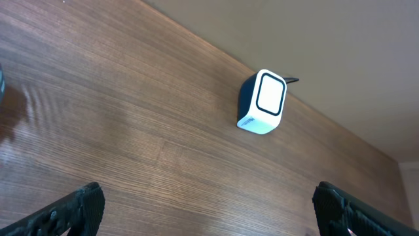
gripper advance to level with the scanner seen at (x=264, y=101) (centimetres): 35.4
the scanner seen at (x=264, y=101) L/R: right
